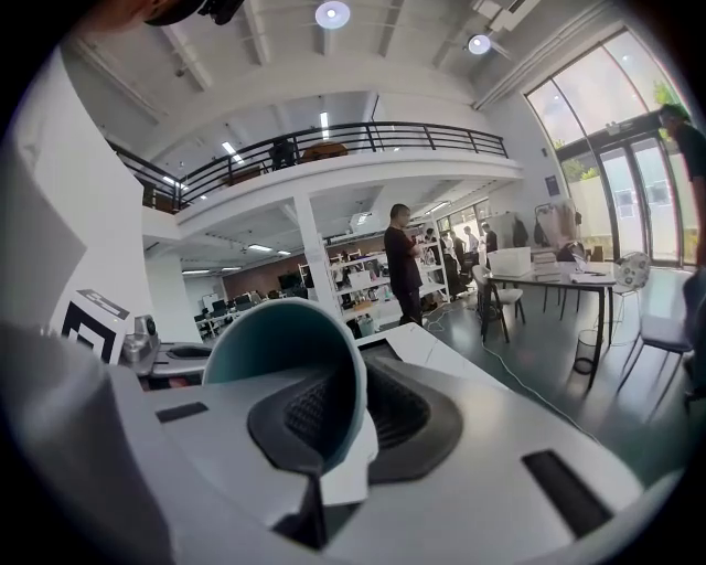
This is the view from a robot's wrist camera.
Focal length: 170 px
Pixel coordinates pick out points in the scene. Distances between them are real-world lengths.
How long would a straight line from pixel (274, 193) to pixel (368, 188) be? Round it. It's about 193 cm.
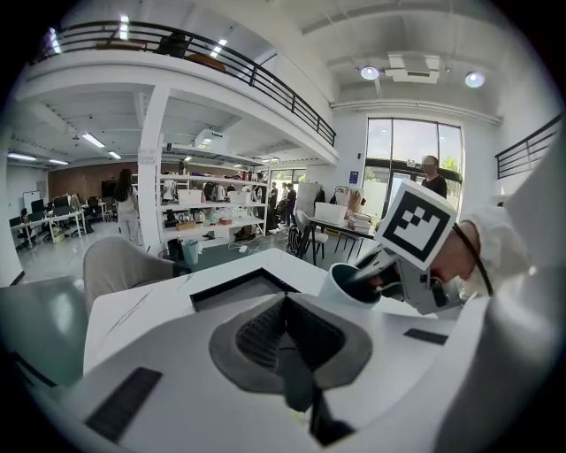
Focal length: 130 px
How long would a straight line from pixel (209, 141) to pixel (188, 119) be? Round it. It's about 157 cm.
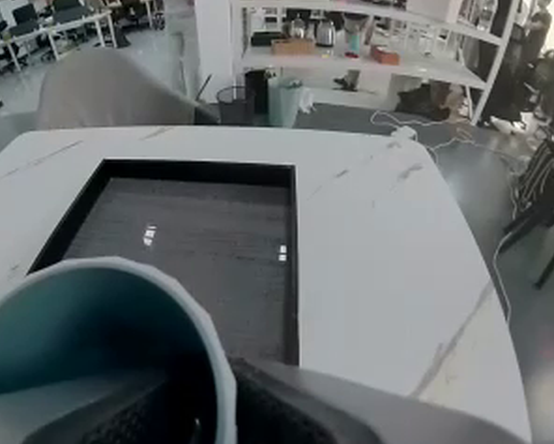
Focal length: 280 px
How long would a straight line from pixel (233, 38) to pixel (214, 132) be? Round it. It's about 172 cm.
